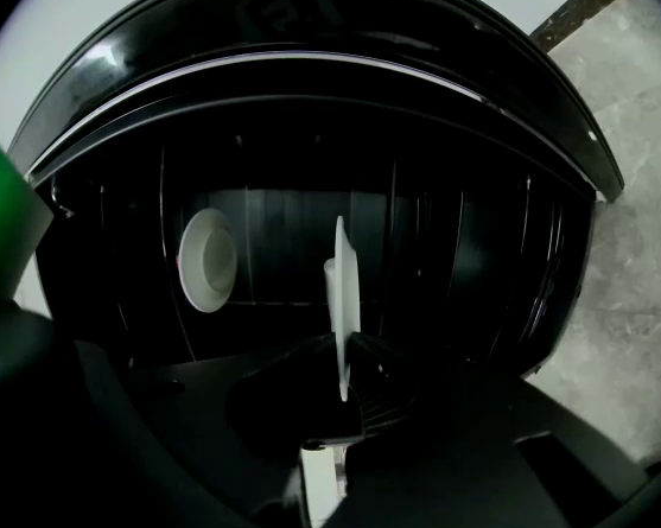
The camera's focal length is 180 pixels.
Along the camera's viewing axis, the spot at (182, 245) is 17.5 centimeters out.
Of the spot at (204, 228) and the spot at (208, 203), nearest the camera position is the spot at (204, 228).
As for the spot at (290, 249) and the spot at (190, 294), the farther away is the spot at (290, 249).
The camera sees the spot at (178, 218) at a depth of 32.9 centimeters.
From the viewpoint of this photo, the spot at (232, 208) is 36.0 centimeters away.
